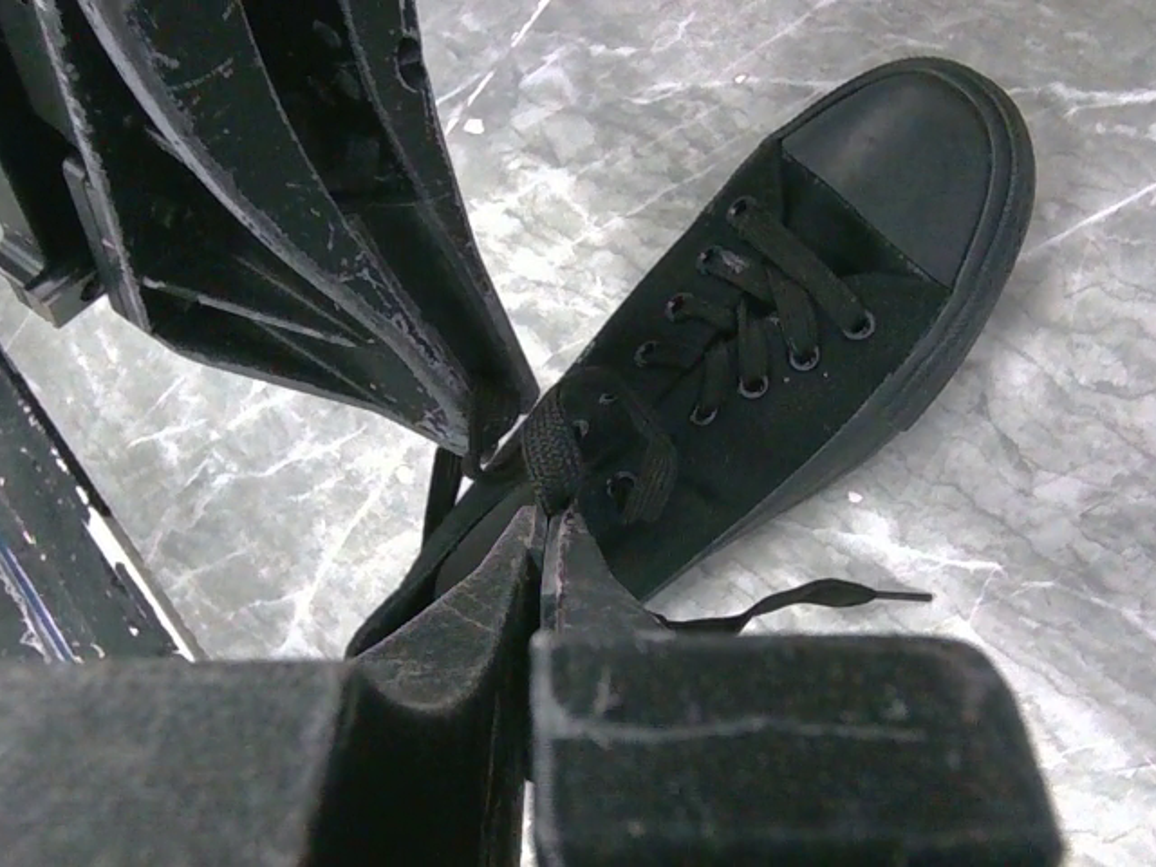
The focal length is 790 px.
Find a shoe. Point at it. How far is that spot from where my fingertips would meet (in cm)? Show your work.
Where the fingertips would meet: at (554, 528), depth ≈ 14.9 cm
Shoe: at (786, 342), depth ≈ 21.8 cm
Ahead = object depth - fingertip depth = 21.8 - 14.9 = 6.9 cm
Right of the fingertips ≈ 6.2 cm
Down from the fingertips ≈ -4.3 cm
Distance = sqrt(ahead^2 + right^2 + down^2) = sqrt(6.9^2 + 6.2^2 + (-4.3)^2) = 10.2 cm
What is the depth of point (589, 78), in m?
0.293
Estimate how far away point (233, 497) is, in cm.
35.1
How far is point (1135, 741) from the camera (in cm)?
22.2
